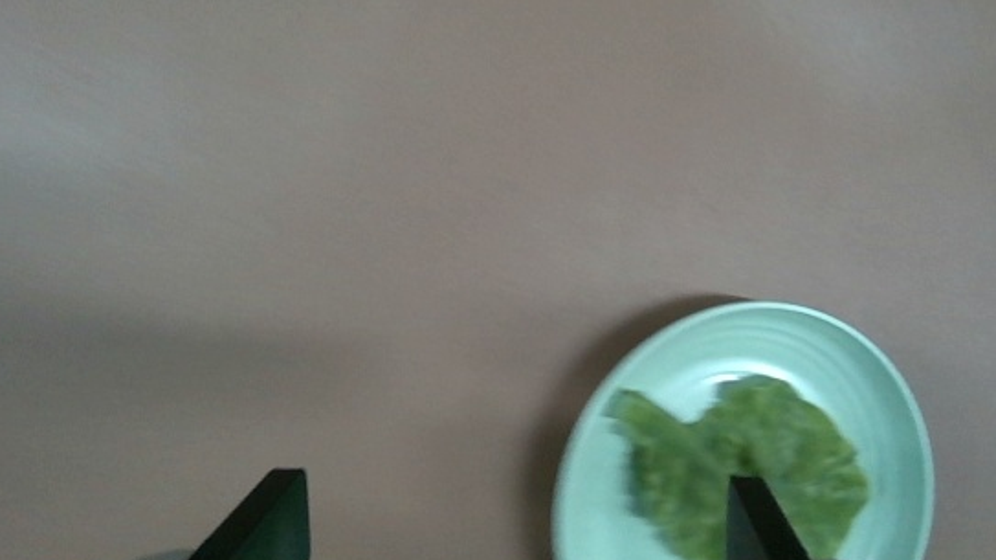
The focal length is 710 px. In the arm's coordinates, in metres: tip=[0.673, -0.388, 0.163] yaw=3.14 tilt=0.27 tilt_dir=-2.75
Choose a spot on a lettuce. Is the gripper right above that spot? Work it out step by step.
Lettuce: at (749, 454)
Where the gripper would land: (451, 382)
Gap right in the picture ≈ 0.142 m
Gap up in the picture ≈ -0.042 m
Picture right, in the arm's axes = (cos(yaw), sin(yaw)) = (cos(3.14), sin(3.14)) = (-1.000, 0.002)
Picture up, in the arm's axes = (-sin(yaw), cos(yaw)) = (-0.002, -1.000)
Move = gap right × picture right + gap up × picture up = 0.142 × (-1.000, 0.002) + (-0.042) × (-0.002, -1.000) = (-0.142, 0.042) m
New position = tip + move = (0.673, -0.388) + (-0.142, 0.042) = (0.531, -0.346) m
Distance to move = √((-0.142)² + 0.042²) = 0.148 m
Lined up (within 0.02 m)? 0.148 ≥ 0.02, so no
